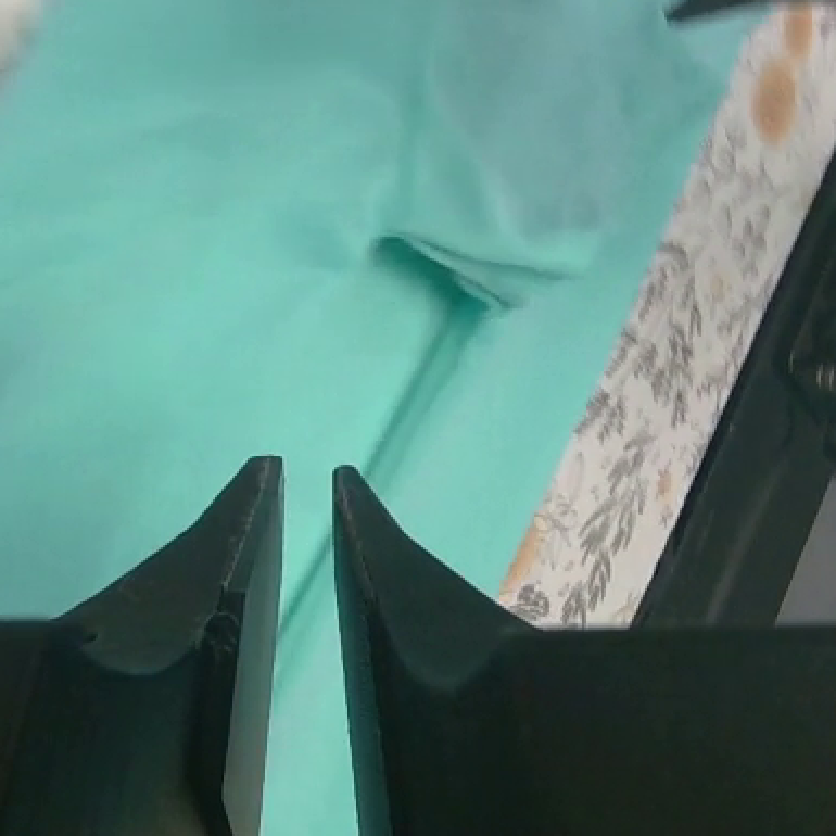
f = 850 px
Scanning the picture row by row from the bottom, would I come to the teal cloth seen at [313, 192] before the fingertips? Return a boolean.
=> False.
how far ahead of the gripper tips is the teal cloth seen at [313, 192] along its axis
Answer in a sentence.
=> The along-axis distance from the fingertips to the teal cloth seen at [313, 192] works out to 130 millimetres.
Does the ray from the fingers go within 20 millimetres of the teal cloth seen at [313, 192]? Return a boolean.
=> False
